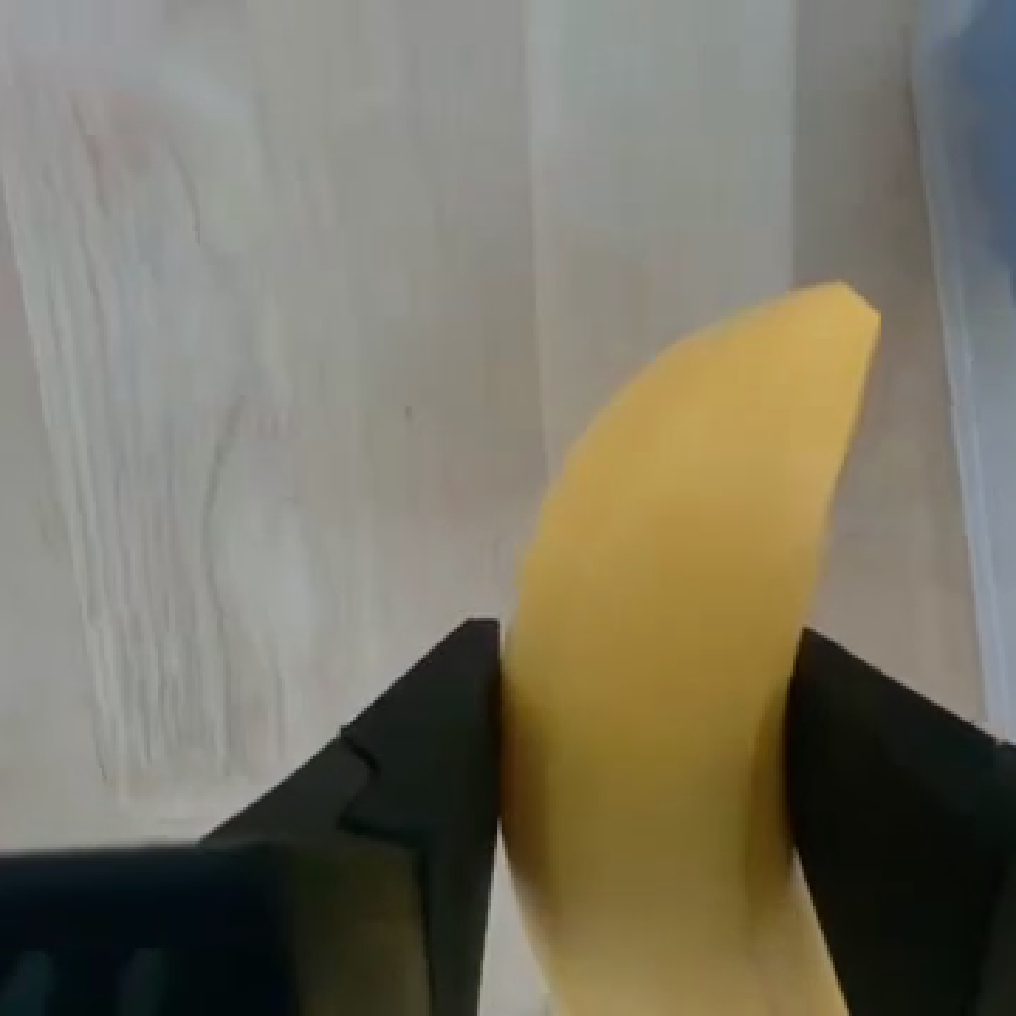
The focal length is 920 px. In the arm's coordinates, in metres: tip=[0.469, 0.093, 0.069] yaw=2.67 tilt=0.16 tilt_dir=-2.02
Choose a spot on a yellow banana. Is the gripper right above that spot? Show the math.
Yellow banana: pixel (684, 622)
Spot straight below the gripper: (656, 676)
Error right in the image ~ 0.001 m
Error up in the image ~ 0.013 m
Image right, in the arm's axes = (cos(yaw), sin(yaw)) = (cos(2.67), sin(2.67)) = (-0.891, 0.454)
Image up, in the arm's axes = (-sin(yaw), cos(yaw)) = (-0.454, -0.891)
Move = error right * image right + error up * image up = 0.001 * (-0.891, 0.454) + 0.013 * (-0.454, -0.891) = (-0.007, -0.011) m
Target = tip + move = (0.469, 0.093) + (-0.007, -0.011) = (0.462, 0.082) m
Length of the move = sqrt((-0.007)**2 + (-0.011)**2) = 0.013 m
Lined up (within 0.02 m)? 0.013 < 0.02, so yes
